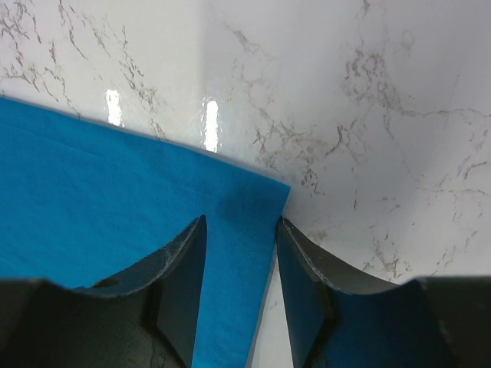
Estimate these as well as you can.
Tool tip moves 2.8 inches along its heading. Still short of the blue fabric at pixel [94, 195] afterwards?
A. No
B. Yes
A
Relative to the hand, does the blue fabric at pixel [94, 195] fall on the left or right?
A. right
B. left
B
